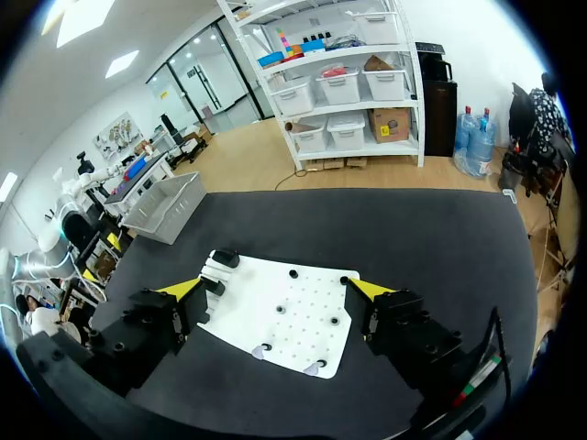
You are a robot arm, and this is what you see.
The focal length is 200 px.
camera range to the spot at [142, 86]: 3.13 m.
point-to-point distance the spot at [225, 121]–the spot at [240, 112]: 0.48 m.
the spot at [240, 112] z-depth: 3.57 m.
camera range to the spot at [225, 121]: 3.83 m.
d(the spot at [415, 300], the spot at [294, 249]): 0.28 m.
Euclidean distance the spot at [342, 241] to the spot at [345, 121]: 1.40 m.
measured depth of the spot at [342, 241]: 0.31 m.
